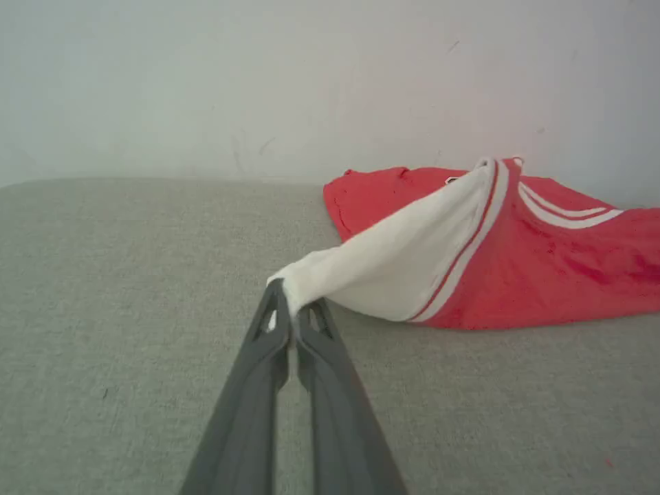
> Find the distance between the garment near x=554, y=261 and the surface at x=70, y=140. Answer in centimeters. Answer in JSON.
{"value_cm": 53}
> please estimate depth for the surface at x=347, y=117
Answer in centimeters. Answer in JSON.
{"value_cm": 41}
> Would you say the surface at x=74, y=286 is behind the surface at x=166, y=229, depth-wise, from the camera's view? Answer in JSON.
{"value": false}
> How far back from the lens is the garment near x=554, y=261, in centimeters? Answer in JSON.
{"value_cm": 27}
